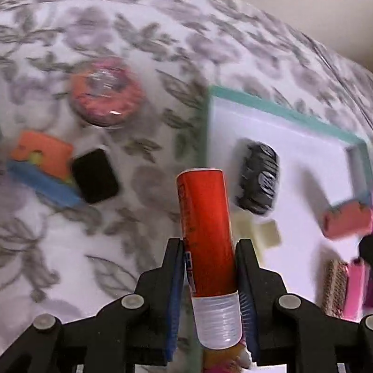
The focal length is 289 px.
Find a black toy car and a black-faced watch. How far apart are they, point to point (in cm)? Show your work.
Black toy car: at (257, 178), depth ≈ 25.4 cm
Black-faced watch: at (96, 176), depth ≈ 18.9 cm
Gap across the image ≈ 12.2 cm
Depth gap = 25.4 - 18.9 = 6.5 cm
Distance = √(gap across the image² + depth gap²) = √(12.2² + 6.5²) = 13.8 cm
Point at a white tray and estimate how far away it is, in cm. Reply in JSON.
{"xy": [283, 126], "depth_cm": 32.9}
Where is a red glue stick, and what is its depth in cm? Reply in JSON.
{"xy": [206, 227], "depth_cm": 11.0}
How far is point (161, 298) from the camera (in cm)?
8.3
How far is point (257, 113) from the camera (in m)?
0.31
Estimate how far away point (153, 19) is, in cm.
31.8
